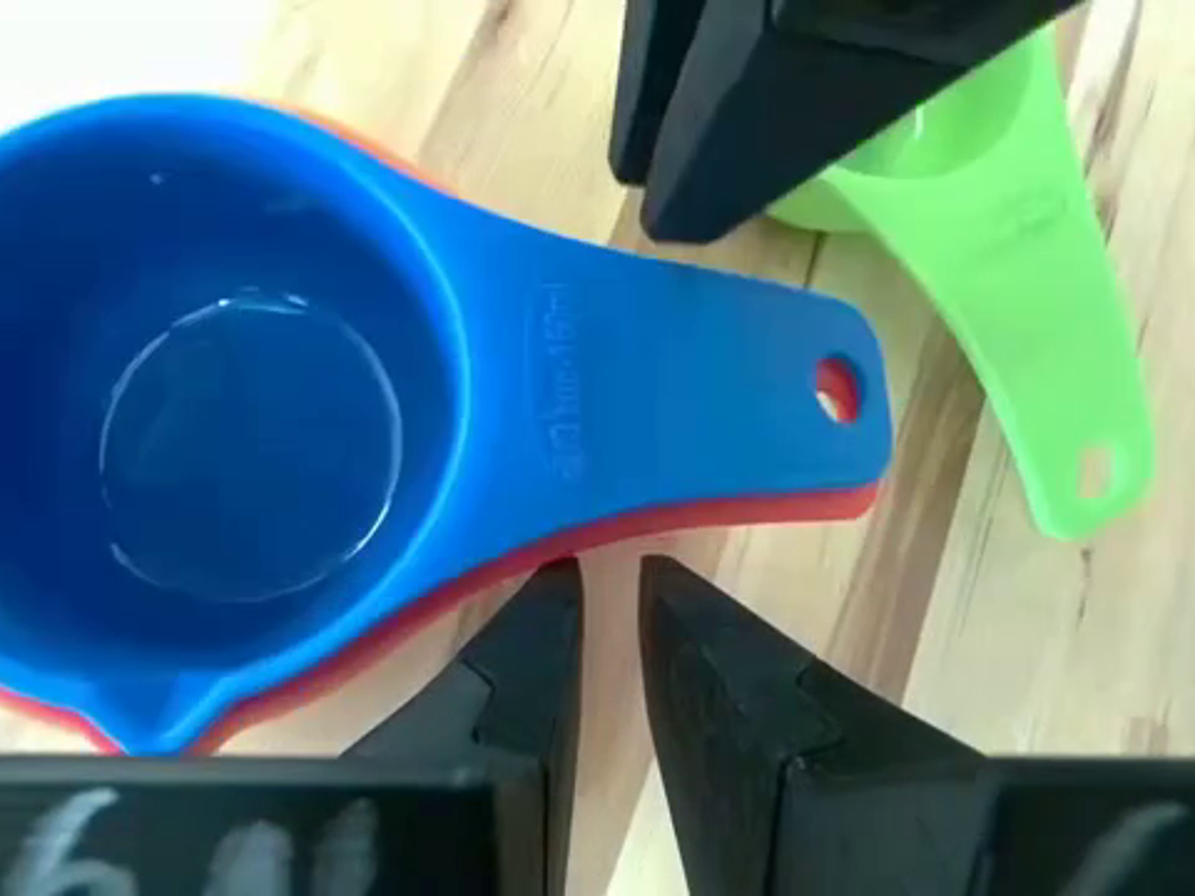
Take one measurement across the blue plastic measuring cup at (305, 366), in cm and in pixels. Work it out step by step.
Actual size ≈ 6.8 cm
Opposite edges: (210, 97), (393, 615)
Size in pixels = sqrt((393 - 210)^2 + (615 - 97)^2) = 549 px
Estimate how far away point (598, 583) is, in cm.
15.9
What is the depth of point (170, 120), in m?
0.100
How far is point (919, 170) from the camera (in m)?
0.153
